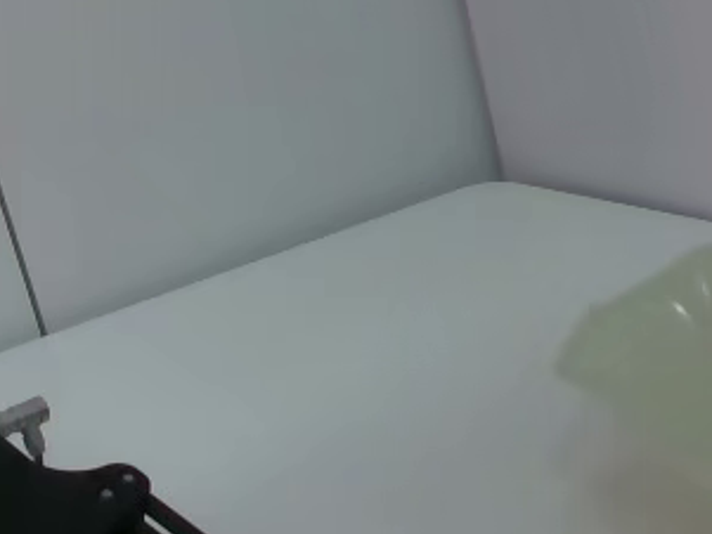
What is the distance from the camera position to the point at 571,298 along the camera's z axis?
0.750 meters

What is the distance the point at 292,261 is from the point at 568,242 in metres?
0.188

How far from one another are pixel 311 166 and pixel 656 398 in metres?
0.487

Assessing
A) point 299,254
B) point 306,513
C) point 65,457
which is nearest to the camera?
point 306,513

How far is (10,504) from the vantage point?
38.2cm

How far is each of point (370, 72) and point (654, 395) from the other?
0.498 m

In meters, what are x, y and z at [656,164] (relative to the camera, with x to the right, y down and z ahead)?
(0.173, -0.060, 0.851)

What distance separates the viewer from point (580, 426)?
59.9 cm

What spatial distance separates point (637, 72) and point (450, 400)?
27.6cm

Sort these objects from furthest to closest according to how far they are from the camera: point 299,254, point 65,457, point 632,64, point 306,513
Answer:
1. point 299,254
2. point 632,64
3. point 65,457
4. point 306,513

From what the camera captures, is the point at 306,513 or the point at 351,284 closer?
the point at 306,513

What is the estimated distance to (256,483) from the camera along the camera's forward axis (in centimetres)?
61.3

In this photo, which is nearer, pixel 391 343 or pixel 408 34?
pixel 391 343

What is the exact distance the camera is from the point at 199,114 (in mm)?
926

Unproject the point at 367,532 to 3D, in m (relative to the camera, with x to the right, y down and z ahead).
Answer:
(0.004, 0.101, 0.548)

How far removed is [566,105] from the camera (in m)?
0.911

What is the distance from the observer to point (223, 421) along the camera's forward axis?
2.258ft

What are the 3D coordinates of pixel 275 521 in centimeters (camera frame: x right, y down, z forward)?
(-3.2, 10.1, 57.4)

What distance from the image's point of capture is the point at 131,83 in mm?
901

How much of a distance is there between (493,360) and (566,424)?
91 millimetres

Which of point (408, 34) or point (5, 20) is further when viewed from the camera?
point (408, 34)

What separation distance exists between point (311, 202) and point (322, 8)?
131mm

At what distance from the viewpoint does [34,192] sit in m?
0.891
